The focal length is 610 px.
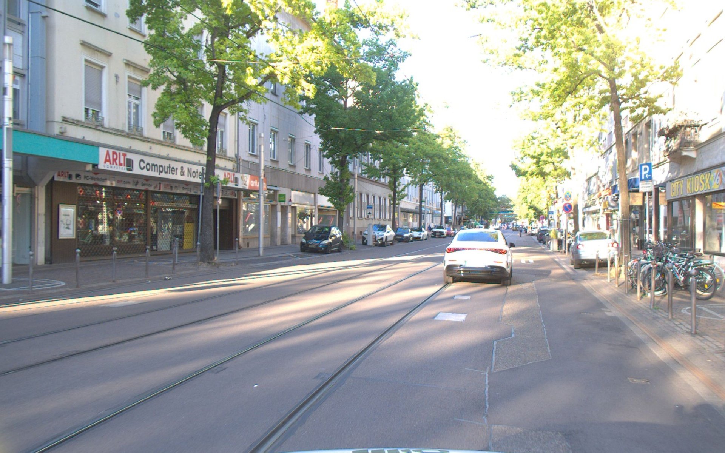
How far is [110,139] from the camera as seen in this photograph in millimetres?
24271

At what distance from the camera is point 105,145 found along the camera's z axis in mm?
24026

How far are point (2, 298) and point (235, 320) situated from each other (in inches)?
271

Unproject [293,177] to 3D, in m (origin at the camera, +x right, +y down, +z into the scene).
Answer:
(-5.41, -3.12, 43.73)

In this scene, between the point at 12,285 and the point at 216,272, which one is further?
the point at 216,272

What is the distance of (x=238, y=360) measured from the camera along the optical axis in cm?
684

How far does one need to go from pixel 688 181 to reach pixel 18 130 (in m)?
24.9

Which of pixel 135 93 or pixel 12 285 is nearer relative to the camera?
pixel 12 285

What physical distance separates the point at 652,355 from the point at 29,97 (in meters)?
20.3

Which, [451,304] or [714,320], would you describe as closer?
[714,320]

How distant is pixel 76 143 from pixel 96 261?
5.51 metres

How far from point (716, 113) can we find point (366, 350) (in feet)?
69.9

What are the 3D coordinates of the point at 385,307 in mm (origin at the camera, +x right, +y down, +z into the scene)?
(322, 1519, 11407)

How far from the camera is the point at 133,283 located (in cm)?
1694

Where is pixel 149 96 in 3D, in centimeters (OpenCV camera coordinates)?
(-963, -529, 2679)

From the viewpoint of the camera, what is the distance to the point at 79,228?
22.6m

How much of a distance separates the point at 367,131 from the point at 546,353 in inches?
1237

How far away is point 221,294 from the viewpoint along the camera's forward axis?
45.8ft

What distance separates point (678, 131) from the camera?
26.3 metres

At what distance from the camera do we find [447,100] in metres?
72.8

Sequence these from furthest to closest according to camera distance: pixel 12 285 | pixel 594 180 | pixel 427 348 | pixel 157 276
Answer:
pixel 594 180
pixel 157 276
pixel 12 285
pixel 427 348

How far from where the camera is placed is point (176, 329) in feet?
29.5

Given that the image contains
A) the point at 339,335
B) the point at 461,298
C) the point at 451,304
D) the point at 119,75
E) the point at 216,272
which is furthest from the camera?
the point at 119,75
